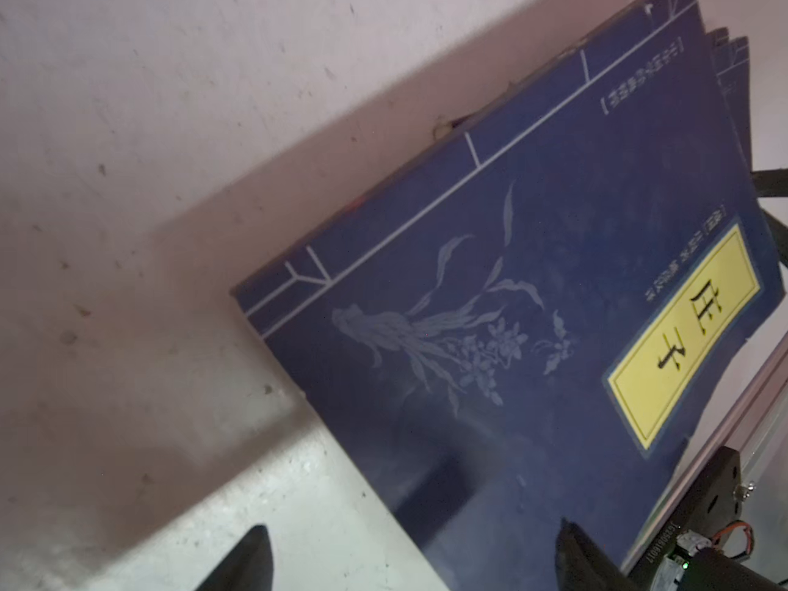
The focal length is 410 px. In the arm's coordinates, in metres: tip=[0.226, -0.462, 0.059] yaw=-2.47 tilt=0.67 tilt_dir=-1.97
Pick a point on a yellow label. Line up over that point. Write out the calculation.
Yellow label: pixel (650, 378)
Going straight down, the gripper lands at: (334, 469)
Offset right in the image ≈ 0.096 m
Offset up in the image ≈ 0.022 m
Image right, in the arm's axes = (cos(yaw), sin(yaw)) = (cos(-2.47), sin(-2.47)) = (-0.783, -0.622)
Image up, in the arm's axes = (-sin(yaw), cos(yaw)) = (0.622, -0.783)
Move = offset right × image right + offset up × image up = 0.096 × (-0.783, -0.622) + 0.022 × (0.622, -0.783) = (-0.061, -0.077) m
Goal = tip + move = (0.226, -0.462) + (-0.061, -0.077) = (0.165, -0.539) m
Distance to move = √((-0.061)² + (-0.077)²) = 0.098 m
Lined up before moving (within 0.02 m)? 0.098 ≥ 0.02, so no
